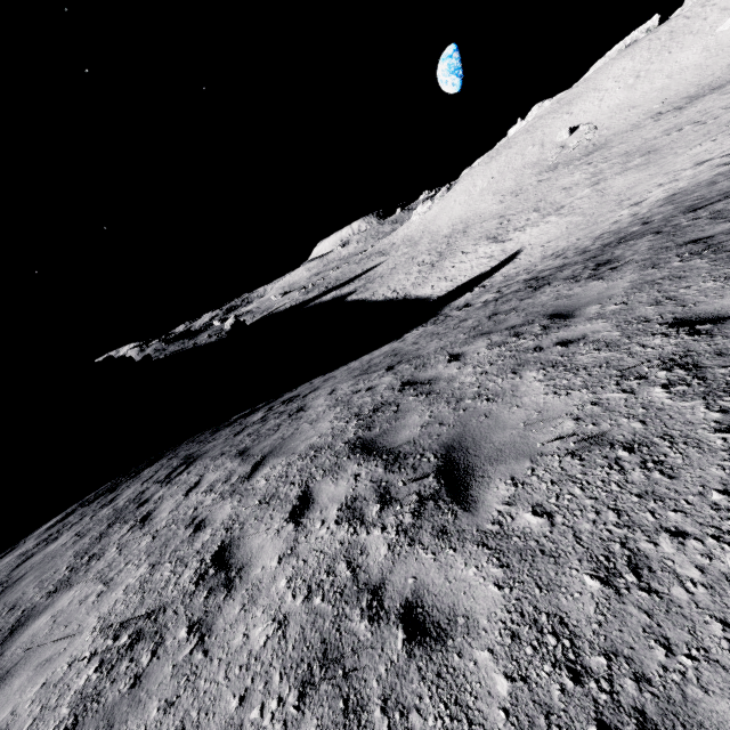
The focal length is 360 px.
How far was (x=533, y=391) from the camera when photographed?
4.22 meters

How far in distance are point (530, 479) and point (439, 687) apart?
157 cm

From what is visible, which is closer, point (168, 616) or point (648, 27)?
point (168, 616)

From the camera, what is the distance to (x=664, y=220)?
10.3 meters

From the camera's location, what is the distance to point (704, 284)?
15.0 feet

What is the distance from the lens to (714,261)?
5.11m

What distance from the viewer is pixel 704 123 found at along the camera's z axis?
2691 cm

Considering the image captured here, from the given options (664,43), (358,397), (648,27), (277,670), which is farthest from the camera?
(648,27)

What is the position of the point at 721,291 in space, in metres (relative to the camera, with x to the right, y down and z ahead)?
(4.13, -0.85, 4.23)

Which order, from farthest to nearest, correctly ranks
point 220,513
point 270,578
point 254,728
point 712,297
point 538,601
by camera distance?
1. point 220,513
2. point 712,297
3. point 270,578
4. point 254,728
5. point 538,601

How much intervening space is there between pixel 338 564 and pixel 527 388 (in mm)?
2880

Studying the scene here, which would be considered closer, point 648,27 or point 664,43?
point 664,43

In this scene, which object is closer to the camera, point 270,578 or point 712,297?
point 270,578

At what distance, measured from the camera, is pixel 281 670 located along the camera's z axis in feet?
8.23

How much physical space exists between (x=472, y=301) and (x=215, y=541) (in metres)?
19.3

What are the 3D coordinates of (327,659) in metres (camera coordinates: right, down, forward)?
(-0.24, 1.94, 2.40)

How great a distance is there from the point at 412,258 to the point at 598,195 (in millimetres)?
33025

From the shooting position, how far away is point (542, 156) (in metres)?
57.1

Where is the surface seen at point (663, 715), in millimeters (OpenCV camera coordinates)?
(1205, 1417, 1475)

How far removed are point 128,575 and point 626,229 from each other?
662 inches

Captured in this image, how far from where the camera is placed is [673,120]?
34.3 meters

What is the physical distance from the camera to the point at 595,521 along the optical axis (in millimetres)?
2342

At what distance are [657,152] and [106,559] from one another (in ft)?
134
